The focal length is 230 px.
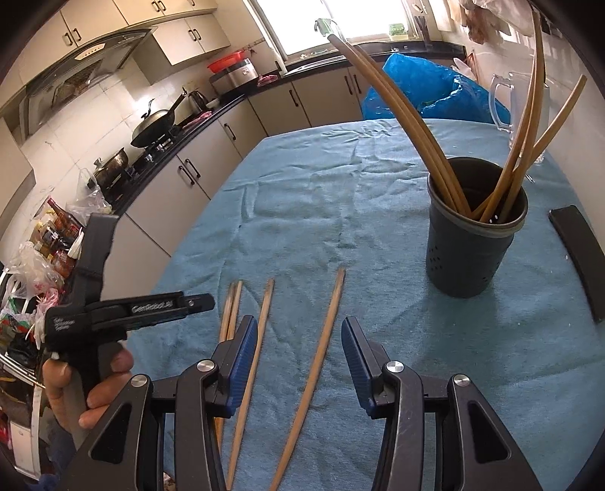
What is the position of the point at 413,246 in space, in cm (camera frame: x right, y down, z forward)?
(12.4, -1.6, 22.7)

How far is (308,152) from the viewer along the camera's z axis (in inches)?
16.93

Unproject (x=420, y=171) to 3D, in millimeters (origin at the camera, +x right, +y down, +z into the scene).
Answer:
(179, -132, 288)

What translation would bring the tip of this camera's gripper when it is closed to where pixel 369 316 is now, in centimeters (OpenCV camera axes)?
(6.5, 1.4, 7.4)

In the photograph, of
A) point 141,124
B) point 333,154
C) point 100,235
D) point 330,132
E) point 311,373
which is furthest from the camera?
point 141,124

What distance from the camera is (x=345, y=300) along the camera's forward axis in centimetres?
22.1

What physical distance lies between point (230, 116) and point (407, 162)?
52.08 inches

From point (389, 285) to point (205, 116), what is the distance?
142.2 centimetres

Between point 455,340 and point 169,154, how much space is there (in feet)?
3.991

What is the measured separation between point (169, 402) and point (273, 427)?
14.6 centimetres

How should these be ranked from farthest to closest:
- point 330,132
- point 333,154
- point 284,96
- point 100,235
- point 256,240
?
point 284,96, point 330,132, point 333,154, point 256,240, point 100,235

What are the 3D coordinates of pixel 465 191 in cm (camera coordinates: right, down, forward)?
(14.1, -5.9, 15.2)

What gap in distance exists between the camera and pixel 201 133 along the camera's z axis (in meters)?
1.051

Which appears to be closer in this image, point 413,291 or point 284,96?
point 413,291

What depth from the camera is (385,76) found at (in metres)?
0.110

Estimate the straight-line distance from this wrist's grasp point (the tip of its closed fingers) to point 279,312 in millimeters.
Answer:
115

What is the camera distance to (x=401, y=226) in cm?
24.7

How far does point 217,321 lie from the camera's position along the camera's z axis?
0.262m

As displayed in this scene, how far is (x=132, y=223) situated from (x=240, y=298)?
846 millimetres

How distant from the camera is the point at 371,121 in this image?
42.9 centimetres

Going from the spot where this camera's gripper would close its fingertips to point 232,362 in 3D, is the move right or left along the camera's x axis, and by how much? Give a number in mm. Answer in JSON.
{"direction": "left", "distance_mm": 26}

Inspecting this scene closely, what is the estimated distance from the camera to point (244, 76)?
1164mm

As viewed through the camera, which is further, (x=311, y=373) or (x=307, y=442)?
(x=311, y=373)

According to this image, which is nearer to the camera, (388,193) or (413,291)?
(413,291)

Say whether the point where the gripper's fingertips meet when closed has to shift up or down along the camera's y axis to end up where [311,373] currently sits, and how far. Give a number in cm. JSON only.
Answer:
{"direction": "down", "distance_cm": 6.3}

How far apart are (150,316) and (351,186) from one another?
0.975 ft

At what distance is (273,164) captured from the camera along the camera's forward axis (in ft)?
1.476
